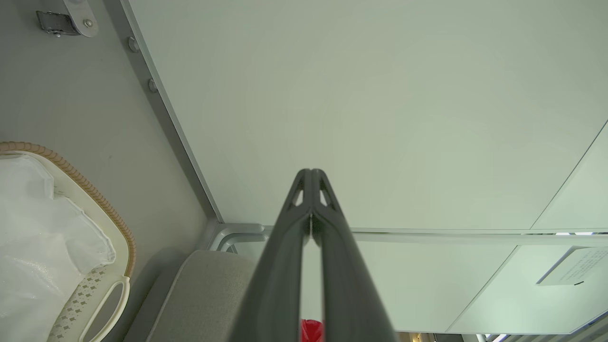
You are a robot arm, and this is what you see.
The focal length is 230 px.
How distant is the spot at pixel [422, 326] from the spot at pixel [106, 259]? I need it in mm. Somewhere around 1552 mm.
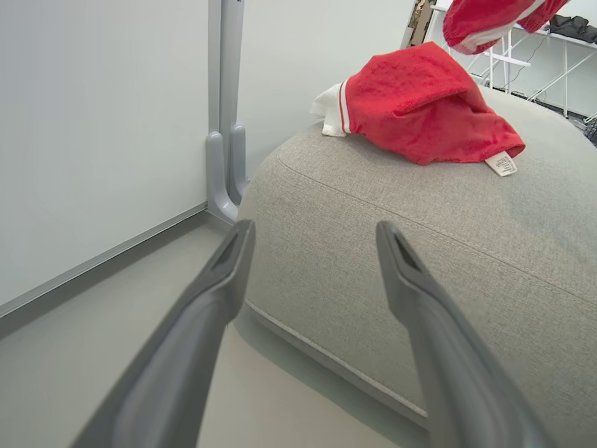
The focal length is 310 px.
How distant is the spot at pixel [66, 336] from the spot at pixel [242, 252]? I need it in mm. Somewhere around 536 mm.
